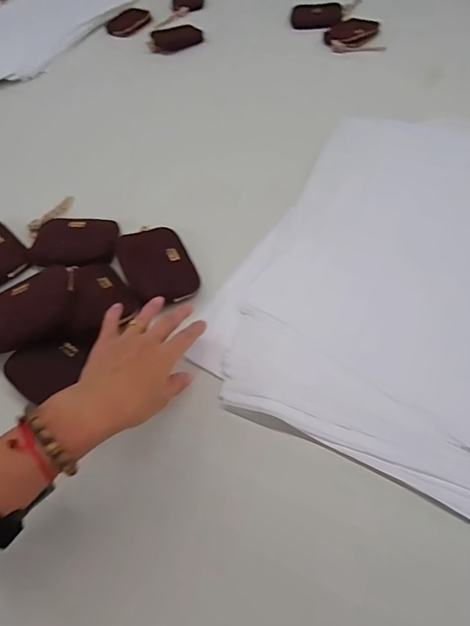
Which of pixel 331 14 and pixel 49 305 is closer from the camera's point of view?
pixel 49 305

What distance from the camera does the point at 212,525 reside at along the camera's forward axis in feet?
1.25

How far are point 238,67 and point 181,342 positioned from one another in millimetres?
703

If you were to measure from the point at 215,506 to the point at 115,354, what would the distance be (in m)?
0.17

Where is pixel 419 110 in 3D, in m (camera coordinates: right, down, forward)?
(0.319, -0.352, 0.726)

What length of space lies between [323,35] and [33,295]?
79.5 cm

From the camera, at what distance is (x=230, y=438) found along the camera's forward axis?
0.41 metres

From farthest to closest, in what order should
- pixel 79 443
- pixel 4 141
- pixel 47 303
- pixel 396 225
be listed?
1. pixel 4 141
2. pixel 396 225
3. pixel 47 303
4. pixel 79 443

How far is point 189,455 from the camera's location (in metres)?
0.41

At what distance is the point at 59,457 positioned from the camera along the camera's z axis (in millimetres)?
286

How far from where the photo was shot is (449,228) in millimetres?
547

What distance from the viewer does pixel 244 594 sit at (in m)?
0.35

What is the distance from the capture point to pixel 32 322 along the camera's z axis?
17.52 inches

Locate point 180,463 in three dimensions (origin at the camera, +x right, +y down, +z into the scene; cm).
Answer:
(-5.3, 14.5, 40.3)

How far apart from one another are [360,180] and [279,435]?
1.253ft

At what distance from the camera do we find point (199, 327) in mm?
427

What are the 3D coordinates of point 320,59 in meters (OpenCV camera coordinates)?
(0.170, -0.506, 0.825)

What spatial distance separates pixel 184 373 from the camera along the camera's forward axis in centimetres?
42.5

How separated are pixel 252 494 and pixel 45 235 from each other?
1.374 feet

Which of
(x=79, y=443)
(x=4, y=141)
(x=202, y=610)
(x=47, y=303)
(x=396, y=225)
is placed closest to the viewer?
(x=79, y=443)

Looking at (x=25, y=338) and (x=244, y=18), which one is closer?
(x=25, y=338)

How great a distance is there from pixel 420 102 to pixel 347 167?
27.3cm

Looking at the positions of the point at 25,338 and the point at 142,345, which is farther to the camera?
the point at 25,338
